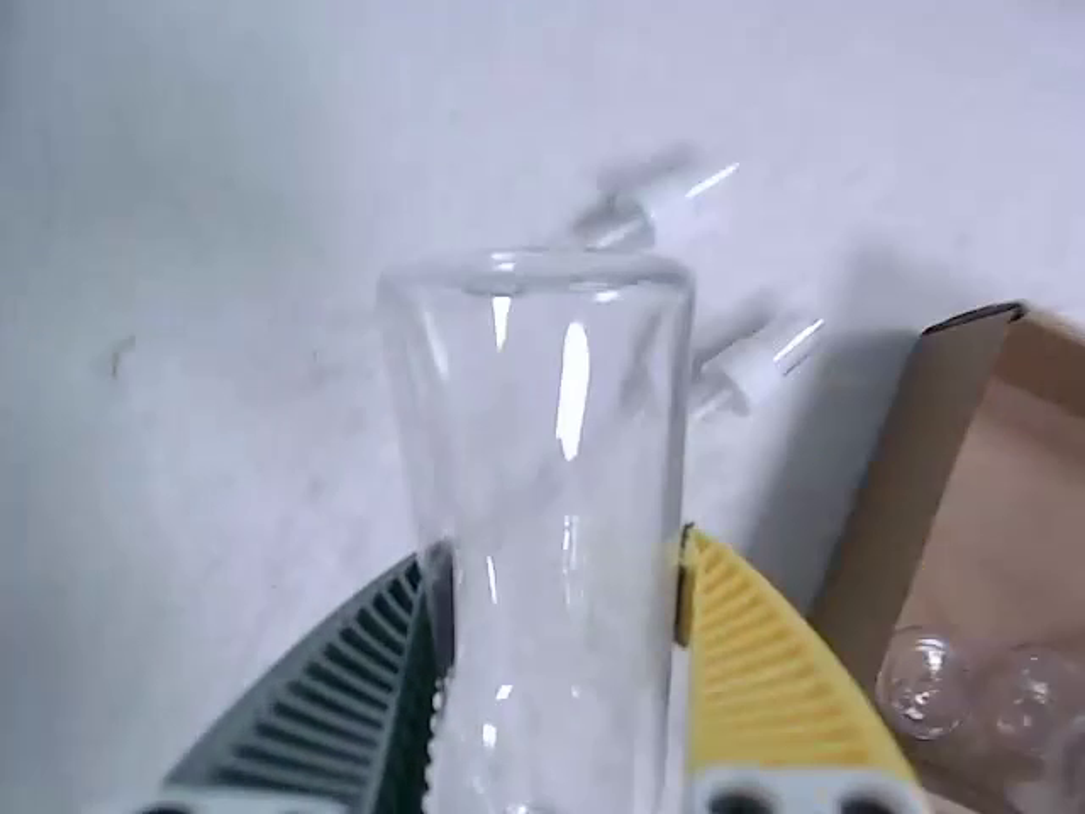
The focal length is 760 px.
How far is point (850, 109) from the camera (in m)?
0.30
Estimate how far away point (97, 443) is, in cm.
25.8
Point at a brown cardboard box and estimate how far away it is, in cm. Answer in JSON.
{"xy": [962, 543], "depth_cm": 28.4}
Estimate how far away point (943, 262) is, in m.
0.30
